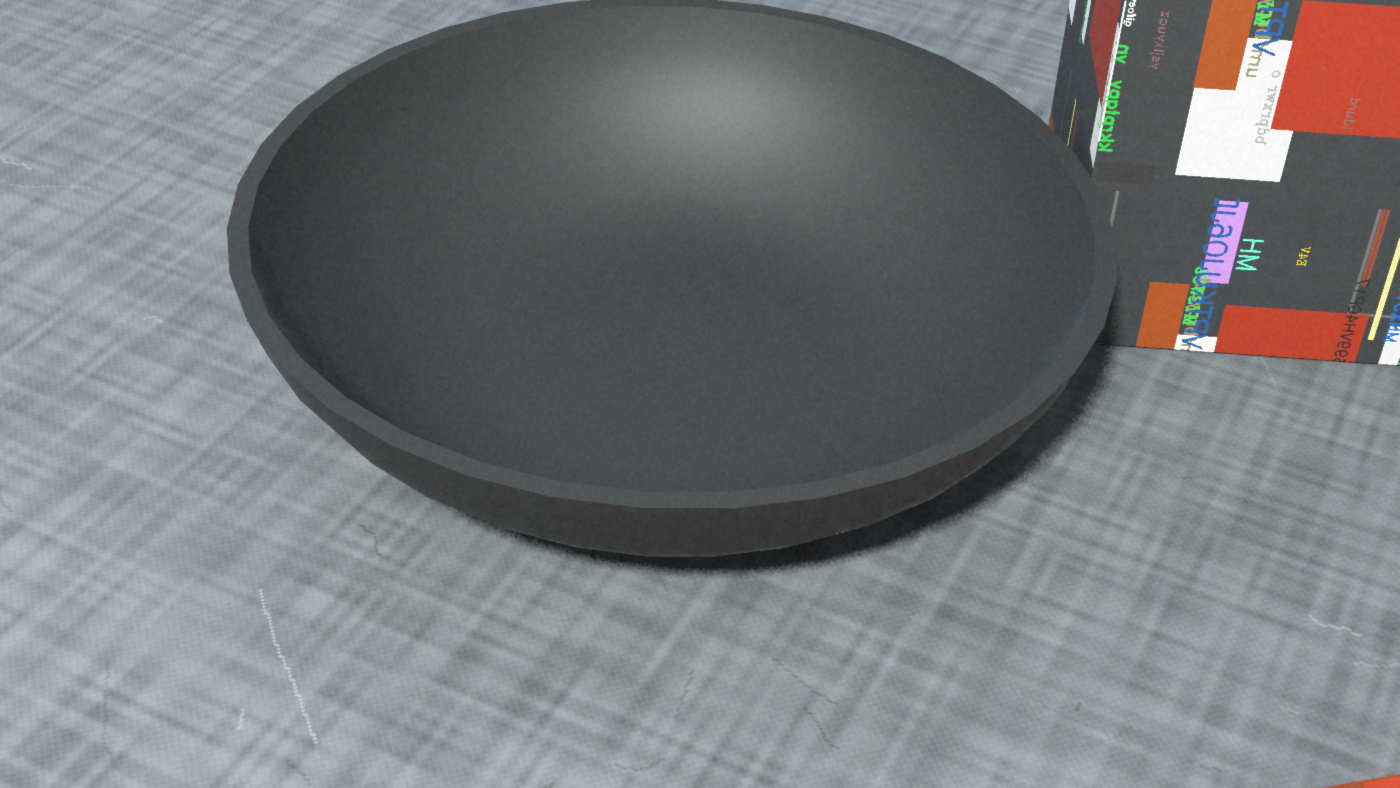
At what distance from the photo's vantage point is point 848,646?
0.274 m

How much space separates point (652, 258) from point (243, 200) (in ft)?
0.237

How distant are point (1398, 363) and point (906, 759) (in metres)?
0.120

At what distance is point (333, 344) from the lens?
0.296m

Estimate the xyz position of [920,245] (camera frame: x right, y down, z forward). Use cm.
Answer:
(3.6, -2.4, 32.8)

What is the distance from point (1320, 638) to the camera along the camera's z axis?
0.278 meters

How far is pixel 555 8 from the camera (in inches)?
13.39

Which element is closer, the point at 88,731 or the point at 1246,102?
the point at 88,731

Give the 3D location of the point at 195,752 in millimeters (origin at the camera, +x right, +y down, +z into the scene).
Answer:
(-64, 45, 255)

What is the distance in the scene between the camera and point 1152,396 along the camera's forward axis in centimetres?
31.8

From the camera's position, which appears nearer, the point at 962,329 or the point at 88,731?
the point at 88,731

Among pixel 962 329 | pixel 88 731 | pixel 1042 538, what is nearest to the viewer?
pixel 88 731

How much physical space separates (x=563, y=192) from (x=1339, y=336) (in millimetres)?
129

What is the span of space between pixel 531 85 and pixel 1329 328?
0.137 meters

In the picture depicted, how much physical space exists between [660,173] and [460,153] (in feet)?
0.113

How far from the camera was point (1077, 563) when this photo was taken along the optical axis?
0.945ft

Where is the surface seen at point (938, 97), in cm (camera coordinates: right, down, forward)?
(3.9, -4.9, 33.1)

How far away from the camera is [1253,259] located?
31.4 cm

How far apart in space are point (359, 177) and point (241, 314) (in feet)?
0.098

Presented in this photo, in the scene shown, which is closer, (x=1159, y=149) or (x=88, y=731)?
(x=88, y=731)

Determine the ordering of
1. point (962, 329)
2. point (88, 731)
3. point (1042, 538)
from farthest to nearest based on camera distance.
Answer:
point (962, 329) > point (1042, 538) > point (88, 731)

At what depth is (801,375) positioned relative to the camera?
312mm

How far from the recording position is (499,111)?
0.339 meters
